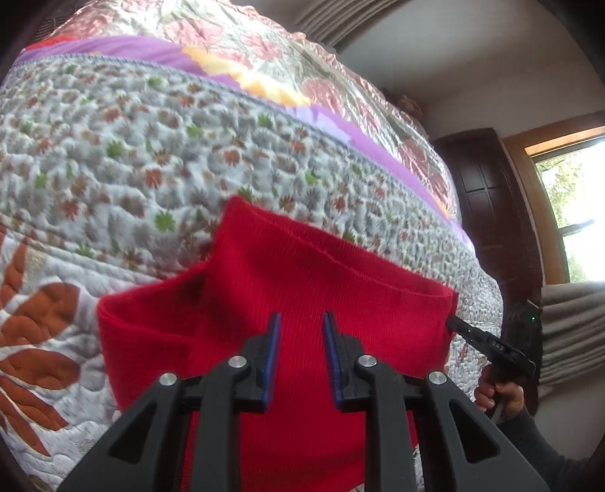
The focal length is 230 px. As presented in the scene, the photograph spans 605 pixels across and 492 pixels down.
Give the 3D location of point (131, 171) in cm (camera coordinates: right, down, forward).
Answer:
(-10.8, -5.4, 10.8)

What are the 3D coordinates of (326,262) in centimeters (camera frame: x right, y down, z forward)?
(1.9, 0.4, 17.9)

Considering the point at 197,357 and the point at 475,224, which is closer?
the point at 197,357

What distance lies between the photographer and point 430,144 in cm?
123.3

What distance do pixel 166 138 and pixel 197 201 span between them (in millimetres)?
53

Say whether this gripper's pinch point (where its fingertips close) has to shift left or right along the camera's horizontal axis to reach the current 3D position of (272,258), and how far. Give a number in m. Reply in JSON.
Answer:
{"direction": "left", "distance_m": 0.021}

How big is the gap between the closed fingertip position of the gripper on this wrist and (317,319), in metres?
0.044

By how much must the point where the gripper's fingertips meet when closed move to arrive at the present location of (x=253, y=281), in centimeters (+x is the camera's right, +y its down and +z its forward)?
(-3.2, -1.9, 1.8)

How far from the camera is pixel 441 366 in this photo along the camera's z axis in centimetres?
30.4

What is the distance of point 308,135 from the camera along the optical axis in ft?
0.608

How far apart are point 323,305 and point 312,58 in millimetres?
978

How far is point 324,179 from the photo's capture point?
0.189 metres

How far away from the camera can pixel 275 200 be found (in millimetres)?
168

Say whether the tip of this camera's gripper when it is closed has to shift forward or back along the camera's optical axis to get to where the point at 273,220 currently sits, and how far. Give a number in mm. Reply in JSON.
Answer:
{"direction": "forward", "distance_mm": 32}

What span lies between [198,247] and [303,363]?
0.365 ft

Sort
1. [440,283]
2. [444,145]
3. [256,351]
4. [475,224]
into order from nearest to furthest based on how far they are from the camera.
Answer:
[256,351]
[440,283]
[475,224]
[444,145]

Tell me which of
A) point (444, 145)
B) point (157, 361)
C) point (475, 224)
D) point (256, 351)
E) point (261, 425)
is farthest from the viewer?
point (444, 145)

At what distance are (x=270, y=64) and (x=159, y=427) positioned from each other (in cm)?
84.1

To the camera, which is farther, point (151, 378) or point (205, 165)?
point (205, 165)

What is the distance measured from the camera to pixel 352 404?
0.211 feet

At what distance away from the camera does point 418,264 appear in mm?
274

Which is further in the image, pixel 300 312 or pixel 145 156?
pixel 300 312

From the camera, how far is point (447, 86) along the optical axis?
1.206 metres

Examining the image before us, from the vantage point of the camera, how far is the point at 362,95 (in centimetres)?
84.1

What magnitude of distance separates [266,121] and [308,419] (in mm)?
246

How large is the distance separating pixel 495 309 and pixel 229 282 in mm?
854

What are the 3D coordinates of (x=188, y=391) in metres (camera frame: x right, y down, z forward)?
(-0.041, 0.048, 0.065)
